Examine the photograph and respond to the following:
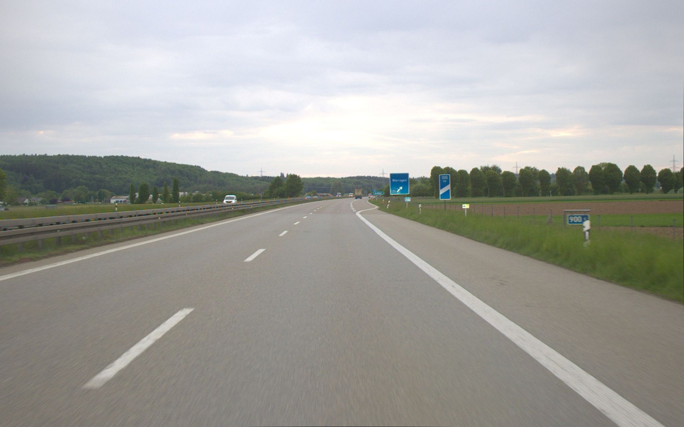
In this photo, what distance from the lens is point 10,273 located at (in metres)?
21.9

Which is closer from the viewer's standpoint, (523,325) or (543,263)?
(523,325)

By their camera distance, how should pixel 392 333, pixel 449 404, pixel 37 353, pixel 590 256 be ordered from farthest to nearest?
1. pixel 590 256
2. pixel 392 333
3. pixel 37 353
4. pixel 449 404

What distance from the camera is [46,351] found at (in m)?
11.4

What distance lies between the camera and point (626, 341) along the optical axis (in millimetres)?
12564

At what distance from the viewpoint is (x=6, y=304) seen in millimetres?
16047

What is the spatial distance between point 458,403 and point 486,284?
11.5 m

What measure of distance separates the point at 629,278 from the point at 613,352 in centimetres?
1018

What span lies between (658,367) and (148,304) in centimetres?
768

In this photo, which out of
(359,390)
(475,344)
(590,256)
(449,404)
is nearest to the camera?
(449,404)

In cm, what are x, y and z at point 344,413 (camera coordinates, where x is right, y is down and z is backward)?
(3, 138, -833)

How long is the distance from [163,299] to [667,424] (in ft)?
32.9

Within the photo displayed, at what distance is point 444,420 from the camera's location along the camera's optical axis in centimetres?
808

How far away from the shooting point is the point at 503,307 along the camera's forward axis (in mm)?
16261

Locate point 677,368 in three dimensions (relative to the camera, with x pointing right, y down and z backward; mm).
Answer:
(2959, 1385, -10682)

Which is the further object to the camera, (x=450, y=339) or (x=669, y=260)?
(x=669, y=260)

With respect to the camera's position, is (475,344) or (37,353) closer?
(37,353)

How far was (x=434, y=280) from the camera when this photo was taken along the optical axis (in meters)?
21.1

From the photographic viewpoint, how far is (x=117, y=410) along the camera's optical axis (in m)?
8.45

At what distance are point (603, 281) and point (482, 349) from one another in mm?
9973

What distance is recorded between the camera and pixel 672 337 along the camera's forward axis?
12.9 m

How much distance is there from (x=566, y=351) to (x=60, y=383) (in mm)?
4905

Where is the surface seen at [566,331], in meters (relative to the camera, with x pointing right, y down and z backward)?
(2.50, 1.34, -13.44)
